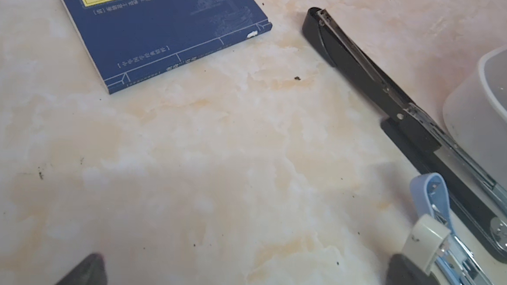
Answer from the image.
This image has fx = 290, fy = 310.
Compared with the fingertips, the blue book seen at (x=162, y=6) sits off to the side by 78 mm left.
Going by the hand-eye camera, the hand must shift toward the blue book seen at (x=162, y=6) up.
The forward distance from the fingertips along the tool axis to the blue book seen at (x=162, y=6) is 248 mm.
